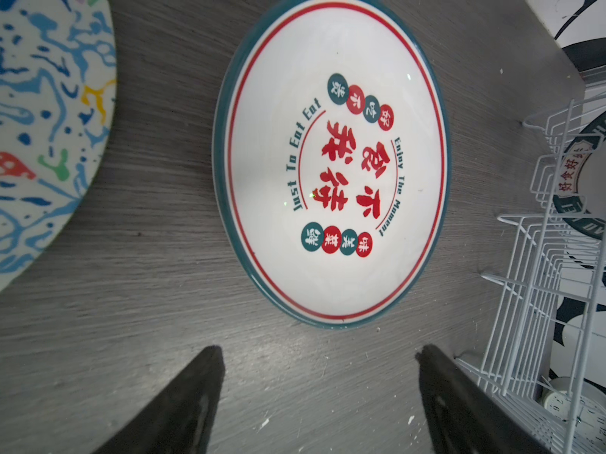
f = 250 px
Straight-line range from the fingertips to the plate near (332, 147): 127 mm.
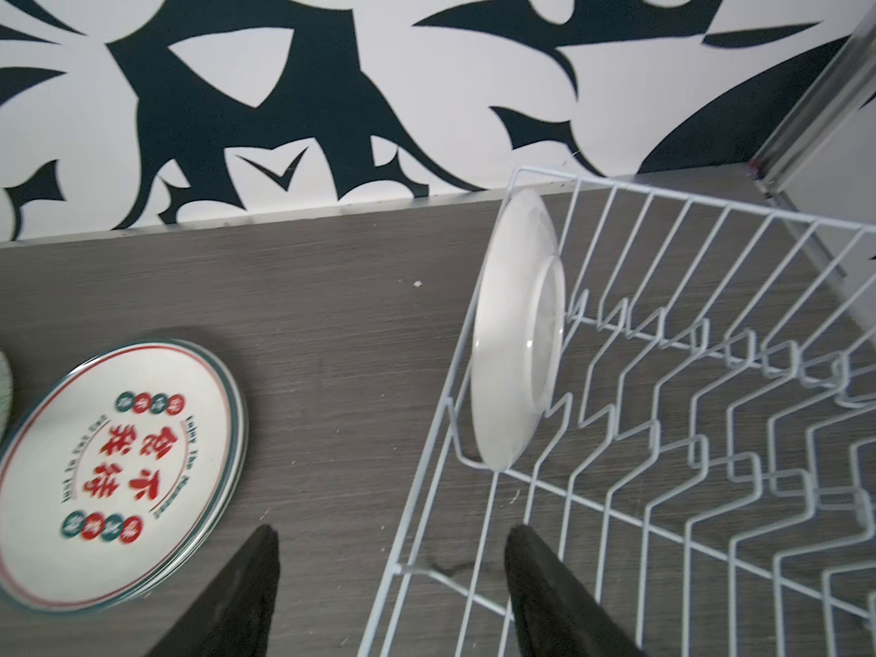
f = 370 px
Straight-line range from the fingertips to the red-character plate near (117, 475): 325 mm.
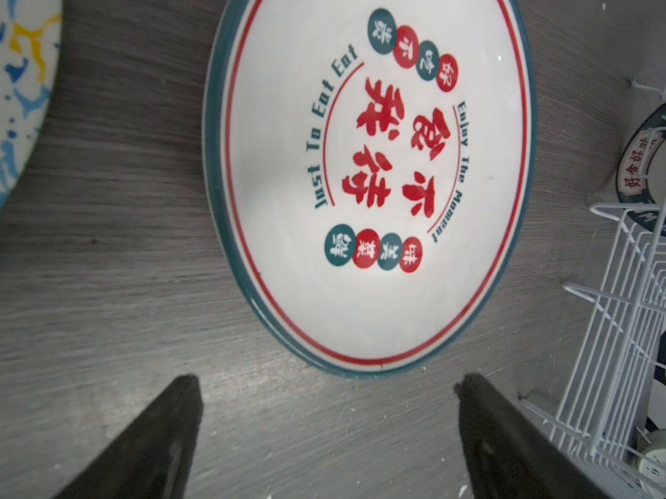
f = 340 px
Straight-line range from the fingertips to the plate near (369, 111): 114 mm.
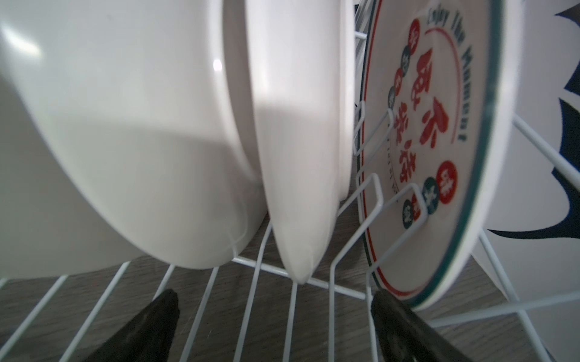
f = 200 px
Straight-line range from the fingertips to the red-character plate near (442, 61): 120 mm.
